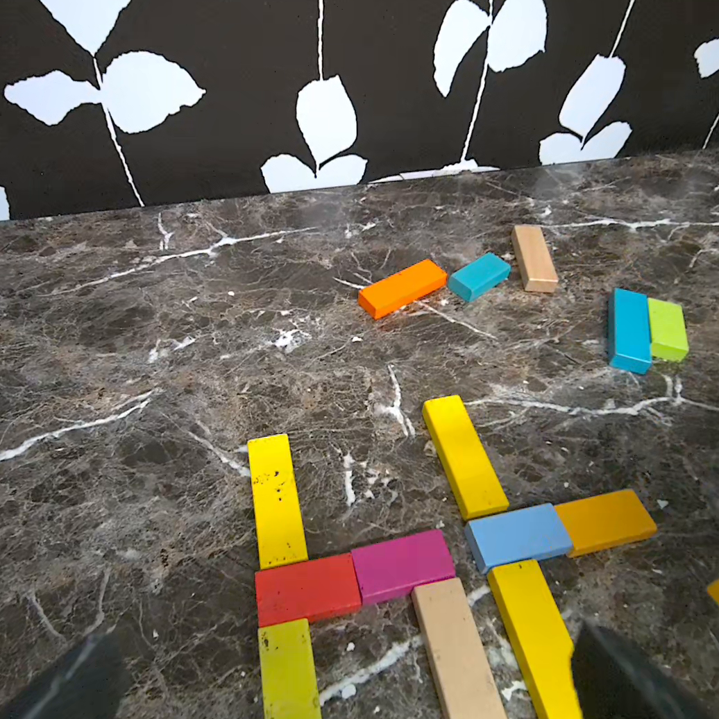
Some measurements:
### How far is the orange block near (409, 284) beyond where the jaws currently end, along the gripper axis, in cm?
38.5 cm from the fingertips.

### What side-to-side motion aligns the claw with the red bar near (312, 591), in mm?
About 16 mm to the left, I think.

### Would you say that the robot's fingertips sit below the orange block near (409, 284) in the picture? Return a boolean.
True.

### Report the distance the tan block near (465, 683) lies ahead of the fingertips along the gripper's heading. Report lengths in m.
0.091 m forward.

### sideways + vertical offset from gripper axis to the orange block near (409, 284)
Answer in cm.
You'd move 6.8 cm to the right and 3.7 cm down.

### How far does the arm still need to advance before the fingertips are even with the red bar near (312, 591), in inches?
Around 5.2 in forward.

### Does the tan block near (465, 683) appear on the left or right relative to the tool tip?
Right.

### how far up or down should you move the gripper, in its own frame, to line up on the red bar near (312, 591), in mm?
For the arm to point straight at the red bar near (312, 591), its up/down shift in the end effector's frame is 138 mm down.

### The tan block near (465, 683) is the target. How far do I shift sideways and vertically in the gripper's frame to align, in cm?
The in-plane displacement from the gripper axis to the tan block near (465, 683) amounts to 6.6 cm to the right and 15.7 cm down.

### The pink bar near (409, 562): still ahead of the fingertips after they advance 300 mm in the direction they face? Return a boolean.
False

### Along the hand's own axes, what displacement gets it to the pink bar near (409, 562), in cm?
The TCP reaches the pink bar near (409, 562) after a tool-frame translation of 4.3 cm to the right, 13.3 cm down and 14.7 cm forward.

